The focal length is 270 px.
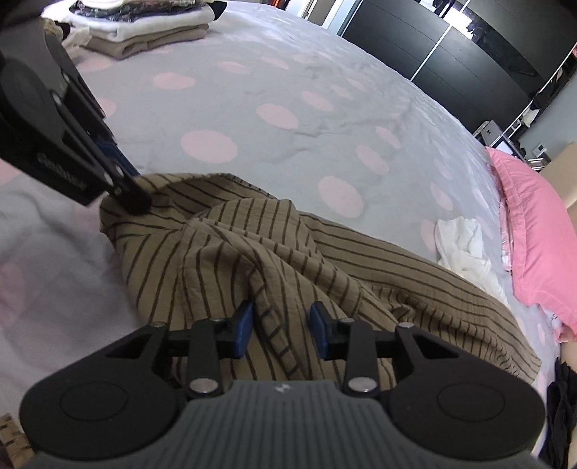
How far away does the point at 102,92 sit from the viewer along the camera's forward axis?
29.5 cm

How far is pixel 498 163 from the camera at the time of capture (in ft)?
2.630

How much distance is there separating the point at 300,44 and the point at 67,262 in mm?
919

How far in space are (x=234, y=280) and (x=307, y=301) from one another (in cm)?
4.2

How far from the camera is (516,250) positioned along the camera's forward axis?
517 millimetres

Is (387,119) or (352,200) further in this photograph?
(387,119)

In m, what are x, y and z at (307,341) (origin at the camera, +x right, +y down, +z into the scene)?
(0.011, 0.051, 0.134)

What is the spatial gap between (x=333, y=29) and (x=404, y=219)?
2.281 metres

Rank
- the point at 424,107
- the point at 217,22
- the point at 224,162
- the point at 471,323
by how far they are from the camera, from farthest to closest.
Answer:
the point at 424,107 → the point at 217,22 → the point at 224,162 → the point at 471,323

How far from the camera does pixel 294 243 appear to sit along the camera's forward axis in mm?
199

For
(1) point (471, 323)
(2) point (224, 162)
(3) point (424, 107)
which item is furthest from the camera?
(3) point (424, 107)

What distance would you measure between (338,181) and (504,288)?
0.457 meters

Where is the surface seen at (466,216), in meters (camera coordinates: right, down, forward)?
(0.414, -0.060, 0.516)

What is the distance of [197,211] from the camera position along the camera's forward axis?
8.60 inches

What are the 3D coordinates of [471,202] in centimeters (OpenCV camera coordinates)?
(49.0, -10.5, 58.0)

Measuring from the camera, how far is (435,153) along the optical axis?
2.071 feet

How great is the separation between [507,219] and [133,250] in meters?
0.928

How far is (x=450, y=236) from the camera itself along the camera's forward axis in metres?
0.392

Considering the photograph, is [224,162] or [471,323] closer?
[471,323]

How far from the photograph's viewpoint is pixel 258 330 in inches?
5.37

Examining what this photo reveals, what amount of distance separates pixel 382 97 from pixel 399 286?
699 mm

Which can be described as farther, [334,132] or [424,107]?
[424,107]

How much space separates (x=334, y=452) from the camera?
0.037m
